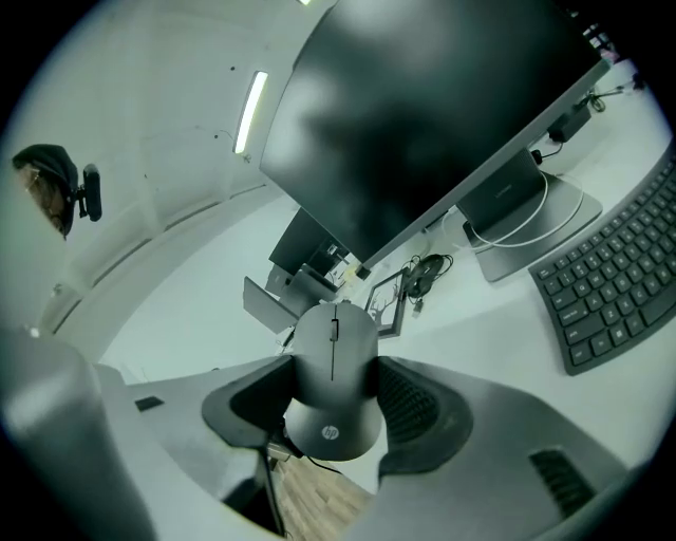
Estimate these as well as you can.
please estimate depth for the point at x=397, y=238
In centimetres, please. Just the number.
24.1

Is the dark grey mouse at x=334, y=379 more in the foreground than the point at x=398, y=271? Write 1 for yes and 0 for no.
1

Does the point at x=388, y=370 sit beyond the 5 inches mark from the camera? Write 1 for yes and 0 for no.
0

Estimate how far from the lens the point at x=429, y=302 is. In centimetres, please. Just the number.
28.0

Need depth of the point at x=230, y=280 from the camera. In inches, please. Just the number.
79.1

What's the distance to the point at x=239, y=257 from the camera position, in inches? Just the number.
88.5

